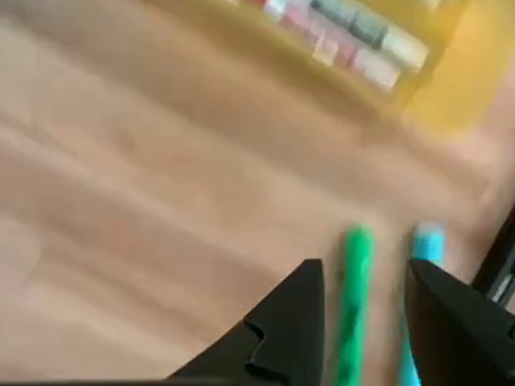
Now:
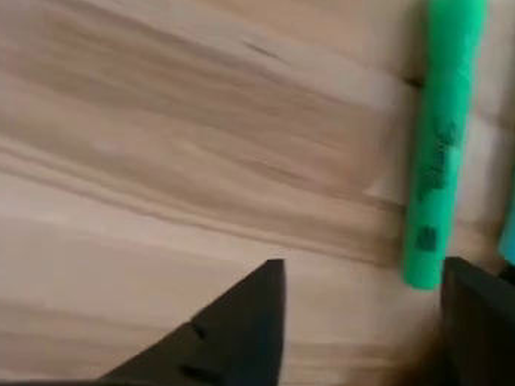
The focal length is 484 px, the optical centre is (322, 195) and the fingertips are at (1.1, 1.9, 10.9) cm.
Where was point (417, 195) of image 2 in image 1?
[338, 346]
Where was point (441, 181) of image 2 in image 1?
[352, 336]
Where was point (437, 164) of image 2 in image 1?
[348, 324]
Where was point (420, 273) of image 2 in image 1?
out of view
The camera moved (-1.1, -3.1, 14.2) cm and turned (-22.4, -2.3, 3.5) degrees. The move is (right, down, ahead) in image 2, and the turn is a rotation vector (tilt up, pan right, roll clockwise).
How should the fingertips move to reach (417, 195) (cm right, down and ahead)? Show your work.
Same point in image 1: (338, 346)
Lens distortion: small
Without the rotation = (338, 346) rotated by (22.4, 2.3, -3.5) degrees = (360, 150)
Parallax in x = 360 - 417 = -57 px
Pixels from centre = 360 - 322 = 38 px
Depth = (focal length · move right - pixels from centre · move ahead) / parallax = (484 · (-1.1) - 38 · 14.2) / (-57) = (-532.4 - 539.6) / (-57) = -1072 / (-57) = 18.8 cm
Right of the camera = (x - centre x) · depth / focal length = (417 - 322) · 18.8 / 484 = 3.7 cm
Down from the camera = (y - centre y) · depth / focal length = (195 - 195) · 18.8 / 484 = 0.0 cm
Offset = (right, down, depth) - fingertips = (3.7, 0.0, 18.8) - (1.1, 1.9, 10.9) = (2.6, -1.9, 7.9) cm
Would the fingertips close on that exact spot? no
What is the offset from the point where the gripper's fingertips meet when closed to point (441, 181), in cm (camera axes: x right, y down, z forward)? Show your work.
Same point in image 1: (352, 336)
Lens distortion: small
Without the rotation = (352, 336) rotated by (22.4, 2.3, -3.5) degrees = (373, 140)
Parallax in x = 373 - 441 = -68 px
Pixels from centre = 373 - 322 = 51 px
Depth = (focal length · move right - pixels from centre · move ahead) / parallax = (484 · (-1.1) - 51 · 14.2) / (-68) = (-532.4 - 724.2) / (-68) = -1256.6 / (-68) = 18.5 cm
Right of the camera = (x - centre x) · depth / focal length = (441 - 322) · 18.5 / 484 = 4.5 cm
Down from the camera = (y - centre y) · depth / focal length = (181 - 195) · 18.5 / 484 = -0.5 cm
Offset = (right, down, depth) - fingertips = (4.5, -0.5, 18.5) - (1.1, 1.9, 10.9) = (3.4, -2.4, 7.6) cm
Would the fingertips close on that exact spot? no
